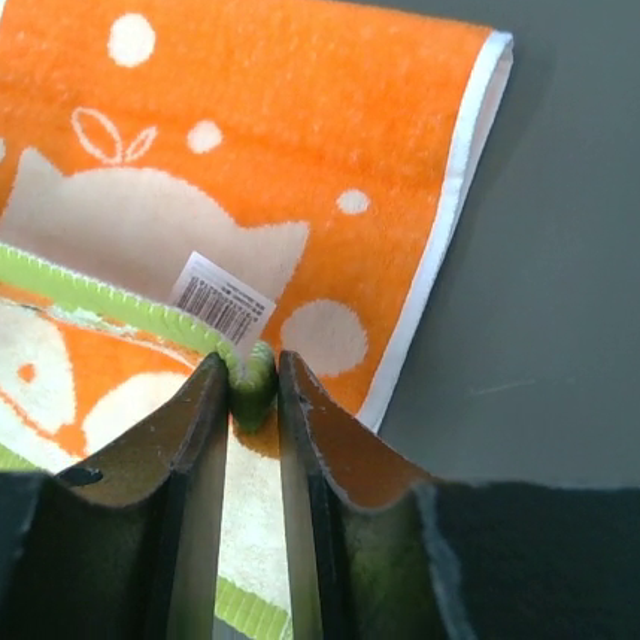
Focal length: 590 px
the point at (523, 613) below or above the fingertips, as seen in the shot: below
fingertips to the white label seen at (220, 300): 9 cm
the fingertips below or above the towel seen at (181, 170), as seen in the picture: below
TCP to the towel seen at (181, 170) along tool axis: 13 cm
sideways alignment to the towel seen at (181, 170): 3 cm left
